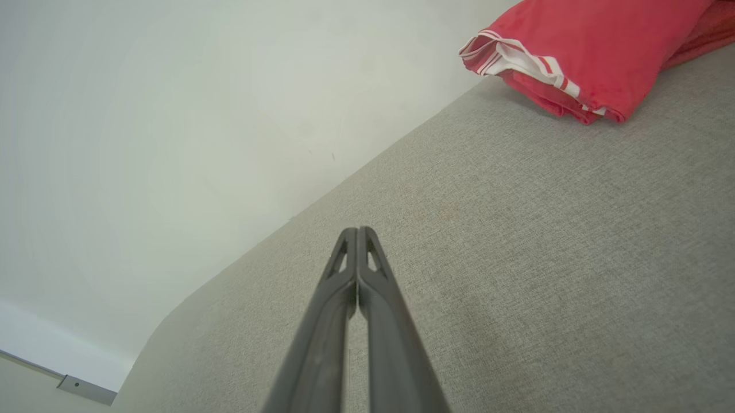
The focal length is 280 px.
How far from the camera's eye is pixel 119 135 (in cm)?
57.8

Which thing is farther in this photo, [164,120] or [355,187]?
[164,120]

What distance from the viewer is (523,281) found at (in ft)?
0.565

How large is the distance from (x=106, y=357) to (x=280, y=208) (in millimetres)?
969

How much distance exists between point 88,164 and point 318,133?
0.520 meters

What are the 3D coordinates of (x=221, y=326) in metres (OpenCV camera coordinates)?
(-0.190, 0.131, 0.369)

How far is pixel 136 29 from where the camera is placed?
1.571 feet

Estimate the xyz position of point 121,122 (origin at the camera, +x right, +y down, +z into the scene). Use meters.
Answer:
(-0.499, -0.213, 0.563)

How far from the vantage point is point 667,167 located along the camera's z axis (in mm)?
163

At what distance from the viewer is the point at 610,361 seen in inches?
5.02

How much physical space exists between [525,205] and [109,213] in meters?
0.879

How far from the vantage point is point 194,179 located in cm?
63.5

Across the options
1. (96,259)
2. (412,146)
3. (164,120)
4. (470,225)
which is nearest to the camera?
(470,225)

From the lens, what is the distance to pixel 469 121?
32.8cm

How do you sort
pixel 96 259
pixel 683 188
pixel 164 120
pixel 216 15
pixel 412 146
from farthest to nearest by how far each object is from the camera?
pixel 96 259 > pixel 164 120 > pixel 216 15 > pixel 412 146 > pixel 683 188

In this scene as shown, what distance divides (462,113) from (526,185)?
0.185 m

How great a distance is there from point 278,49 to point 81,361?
1.330 meters

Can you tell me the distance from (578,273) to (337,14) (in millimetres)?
533

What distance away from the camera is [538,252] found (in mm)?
178

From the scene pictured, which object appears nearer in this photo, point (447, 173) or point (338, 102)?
point (447, 173)

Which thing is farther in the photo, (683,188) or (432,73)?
(432,73)

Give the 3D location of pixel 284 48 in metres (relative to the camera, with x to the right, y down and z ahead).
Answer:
(-0.147, -0.321, 0.504)

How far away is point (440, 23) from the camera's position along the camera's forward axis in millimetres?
489
